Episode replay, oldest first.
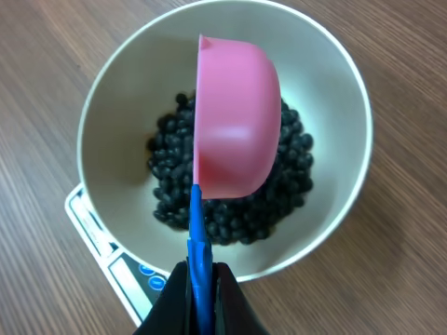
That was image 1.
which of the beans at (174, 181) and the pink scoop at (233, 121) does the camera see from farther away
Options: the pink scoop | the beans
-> the beans
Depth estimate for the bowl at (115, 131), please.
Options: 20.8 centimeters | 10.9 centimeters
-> 20.8 centimeters
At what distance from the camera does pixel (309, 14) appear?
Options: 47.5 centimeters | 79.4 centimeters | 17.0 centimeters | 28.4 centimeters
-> 28.4 centimeters
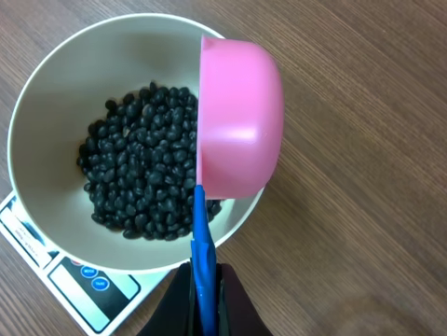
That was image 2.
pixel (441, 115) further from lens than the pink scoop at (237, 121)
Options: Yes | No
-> Yes
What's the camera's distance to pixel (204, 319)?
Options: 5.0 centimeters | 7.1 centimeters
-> 7.1 centimeters
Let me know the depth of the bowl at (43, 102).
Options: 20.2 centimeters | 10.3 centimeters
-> 20.2 centimeters
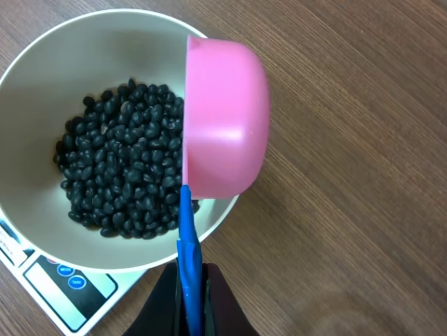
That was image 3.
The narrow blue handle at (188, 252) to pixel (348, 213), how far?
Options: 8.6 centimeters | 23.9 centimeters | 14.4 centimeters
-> 23.9 centimeters
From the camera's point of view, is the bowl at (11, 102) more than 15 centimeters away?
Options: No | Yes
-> Yes
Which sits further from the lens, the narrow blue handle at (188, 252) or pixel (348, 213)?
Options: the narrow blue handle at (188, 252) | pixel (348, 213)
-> pixel (348, 213)
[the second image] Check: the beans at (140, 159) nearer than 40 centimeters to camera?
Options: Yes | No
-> Yes
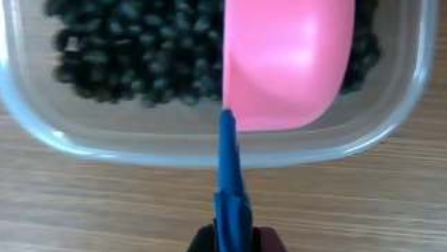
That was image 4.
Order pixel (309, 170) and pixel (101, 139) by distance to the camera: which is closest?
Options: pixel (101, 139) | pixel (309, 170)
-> pixel (101, 139)
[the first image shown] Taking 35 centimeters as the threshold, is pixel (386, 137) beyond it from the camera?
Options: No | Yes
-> No
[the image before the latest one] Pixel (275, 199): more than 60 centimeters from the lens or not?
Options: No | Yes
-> No
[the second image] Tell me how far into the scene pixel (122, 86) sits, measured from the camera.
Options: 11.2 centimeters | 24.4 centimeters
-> 24.4 centimeters
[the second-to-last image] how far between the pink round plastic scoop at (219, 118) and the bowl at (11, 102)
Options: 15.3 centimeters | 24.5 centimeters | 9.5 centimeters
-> 15.3 centimeters
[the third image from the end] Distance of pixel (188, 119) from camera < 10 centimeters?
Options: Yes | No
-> No
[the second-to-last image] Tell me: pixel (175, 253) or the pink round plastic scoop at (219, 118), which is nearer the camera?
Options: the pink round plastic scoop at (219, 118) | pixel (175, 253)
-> the pink round plastic scoop at (219, 118)
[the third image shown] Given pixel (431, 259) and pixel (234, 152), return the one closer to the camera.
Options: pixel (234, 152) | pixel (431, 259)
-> pixel (234, 152)
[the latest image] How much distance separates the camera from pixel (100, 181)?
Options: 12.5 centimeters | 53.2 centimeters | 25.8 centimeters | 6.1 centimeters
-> 25.8 centimeters
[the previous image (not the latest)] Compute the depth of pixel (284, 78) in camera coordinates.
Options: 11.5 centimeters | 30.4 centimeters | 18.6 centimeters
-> 30.4 centimeters
